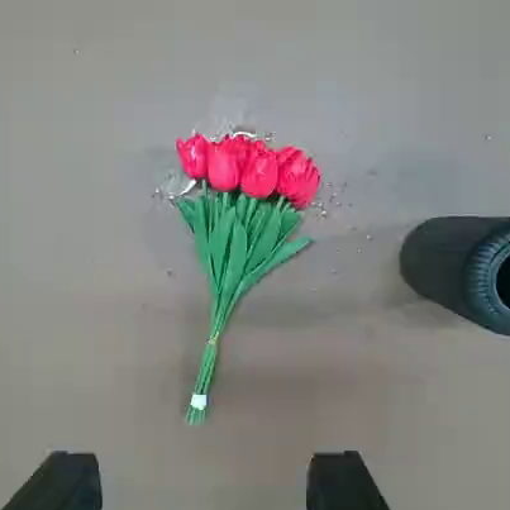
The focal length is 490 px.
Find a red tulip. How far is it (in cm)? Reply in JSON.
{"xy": [191, 151], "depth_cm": 52.4}
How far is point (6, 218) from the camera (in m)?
0.577
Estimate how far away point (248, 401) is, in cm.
60.4
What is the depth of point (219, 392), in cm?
60.3
